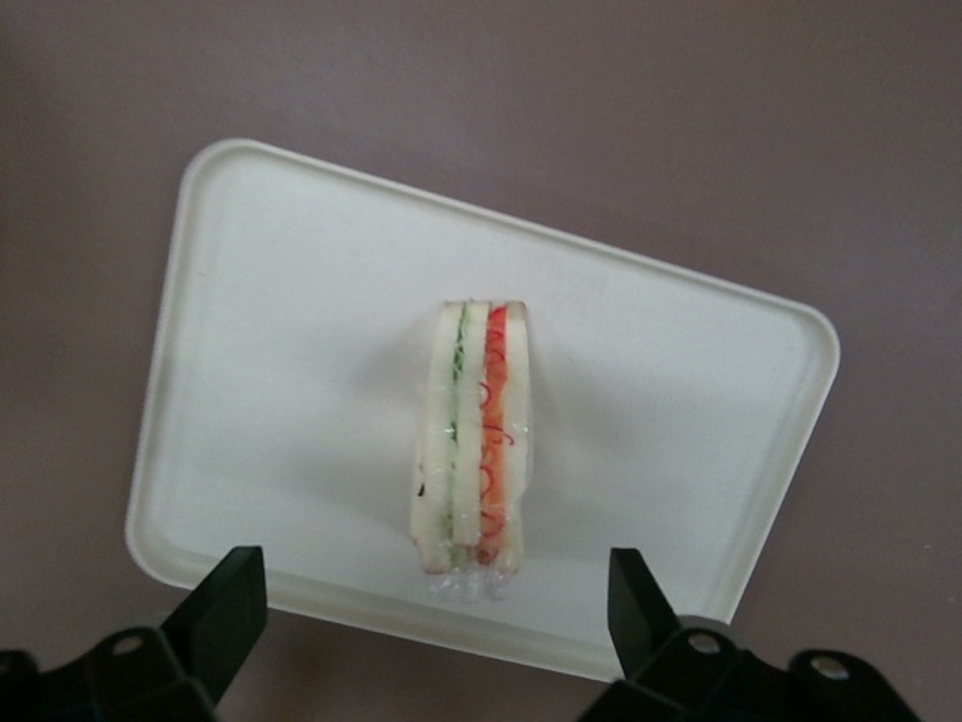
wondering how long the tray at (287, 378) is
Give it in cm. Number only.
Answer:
38.9
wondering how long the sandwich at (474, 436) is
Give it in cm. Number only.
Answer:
15.0
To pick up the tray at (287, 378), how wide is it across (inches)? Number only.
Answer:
10.6
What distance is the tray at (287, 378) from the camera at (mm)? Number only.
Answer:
337
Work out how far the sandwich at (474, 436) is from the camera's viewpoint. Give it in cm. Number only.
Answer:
28.1
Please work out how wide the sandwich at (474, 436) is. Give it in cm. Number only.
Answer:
5.6
